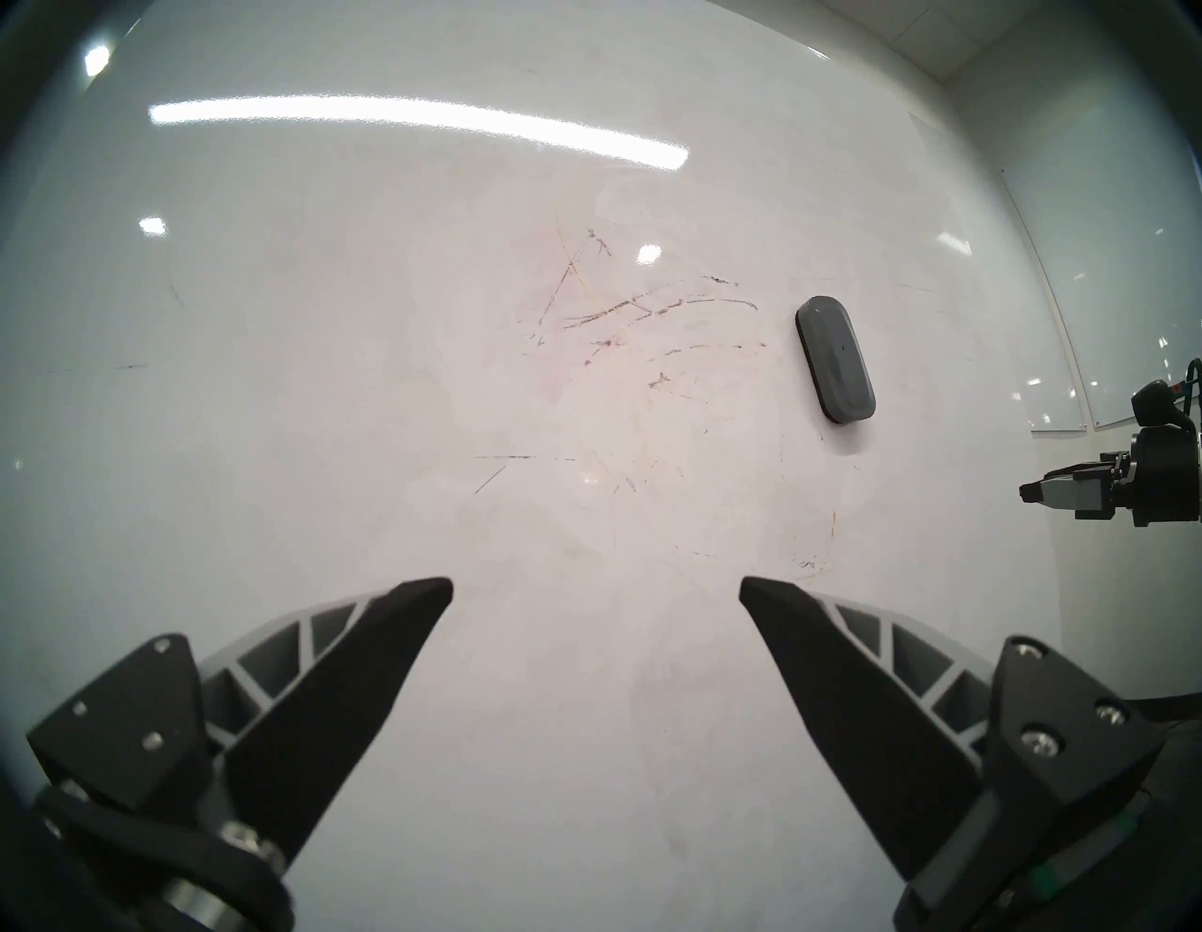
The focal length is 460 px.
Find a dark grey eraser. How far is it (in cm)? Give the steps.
Position in the image: (824, 325)
Edge pixels: (815, 296), (854, 421)
Size in pixels = sqrt((854 - 815)^2 + (421 - 296)^2) = 131 px
Actual size: about 12.5 cm
Distance from the camera = focal length * actual size / size in pixels = 460 * 12.5 / 131 = 43.9 cm
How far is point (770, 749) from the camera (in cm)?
32.8
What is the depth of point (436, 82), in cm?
34.3
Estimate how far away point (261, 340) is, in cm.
25.9
